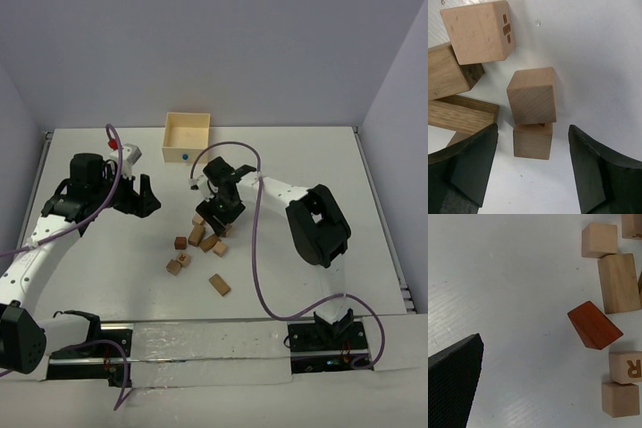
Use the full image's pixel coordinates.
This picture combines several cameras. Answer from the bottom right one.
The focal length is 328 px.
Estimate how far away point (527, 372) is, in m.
0.33
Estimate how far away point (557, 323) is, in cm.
34.2
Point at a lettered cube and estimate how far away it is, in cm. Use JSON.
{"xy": [628, 366], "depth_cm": 32.9}
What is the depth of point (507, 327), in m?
0.33
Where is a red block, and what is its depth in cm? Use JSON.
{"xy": [595, 326], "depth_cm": 32.8}
